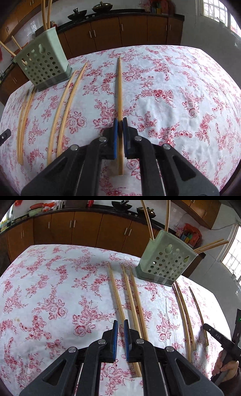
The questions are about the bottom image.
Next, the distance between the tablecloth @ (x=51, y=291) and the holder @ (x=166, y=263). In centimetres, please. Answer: 26.5 cm.
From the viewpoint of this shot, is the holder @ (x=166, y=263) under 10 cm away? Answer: No.
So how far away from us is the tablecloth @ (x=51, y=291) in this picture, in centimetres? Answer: 14.9 cm.
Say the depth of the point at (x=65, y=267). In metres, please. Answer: 0.197 m.
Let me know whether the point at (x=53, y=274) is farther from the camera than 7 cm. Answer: Yes.
